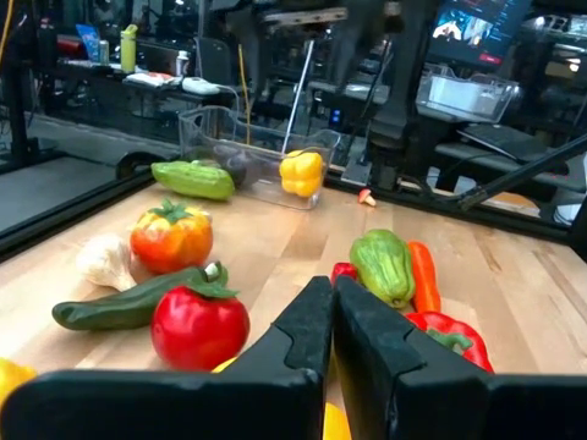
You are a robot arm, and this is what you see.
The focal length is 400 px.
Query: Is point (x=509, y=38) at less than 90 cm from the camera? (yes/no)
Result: no
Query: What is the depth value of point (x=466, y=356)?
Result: Looks like 26.0 cm.
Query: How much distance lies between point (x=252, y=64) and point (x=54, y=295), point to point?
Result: Around 28.3 cm.
